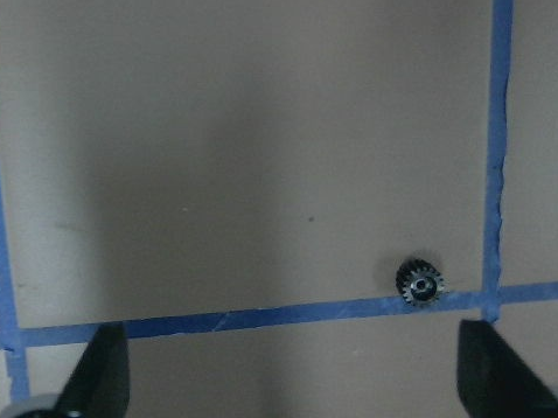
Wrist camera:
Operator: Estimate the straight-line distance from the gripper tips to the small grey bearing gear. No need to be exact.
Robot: About 135 mm
